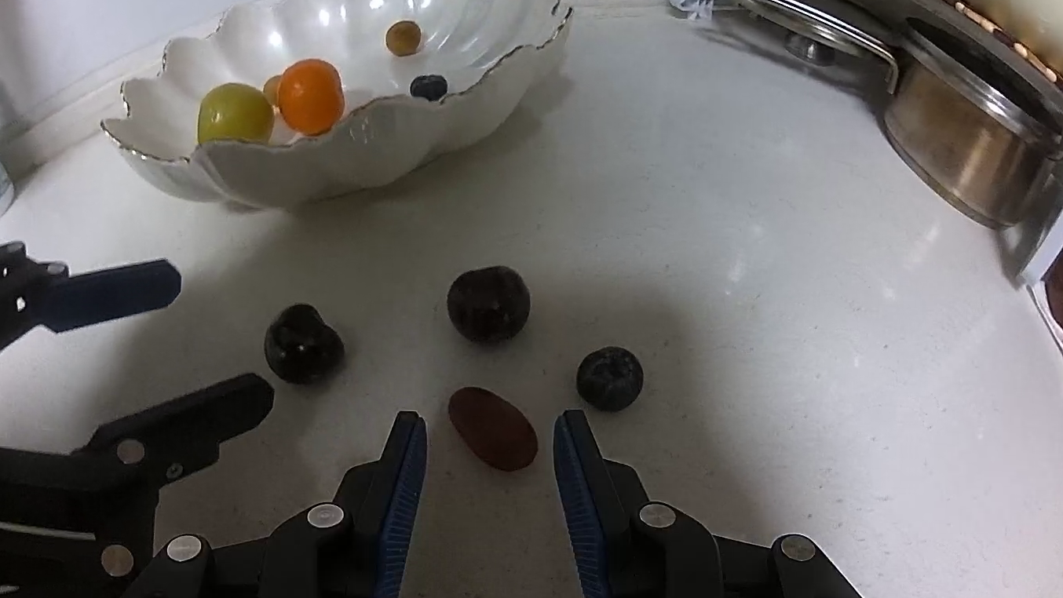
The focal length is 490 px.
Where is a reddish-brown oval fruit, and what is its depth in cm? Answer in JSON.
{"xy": [497, 432], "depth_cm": 14.1}
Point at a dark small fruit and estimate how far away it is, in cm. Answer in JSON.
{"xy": [301, 348], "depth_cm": 15.5}
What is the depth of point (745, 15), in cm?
42.7
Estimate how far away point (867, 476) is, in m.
0.13
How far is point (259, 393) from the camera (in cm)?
12.1
